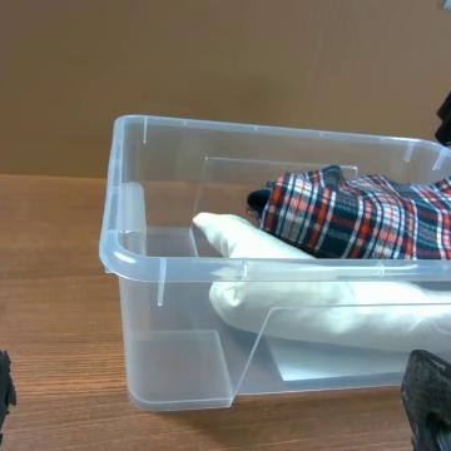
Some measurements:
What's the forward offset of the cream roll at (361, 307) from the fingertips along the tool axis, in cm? about 11.7 cm
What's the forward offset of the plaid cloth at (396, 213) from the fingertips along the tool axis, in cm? about 21.2 cm
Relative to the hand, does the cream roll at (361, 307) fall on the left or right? right
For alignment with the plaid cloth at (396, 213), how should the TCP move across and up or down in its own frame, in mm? right: 142 mm / down: 55 mm
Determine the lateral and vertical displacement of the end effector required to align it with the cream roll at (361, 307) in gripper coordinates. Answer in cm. right: 8.7 cm / down: 7.1 cm
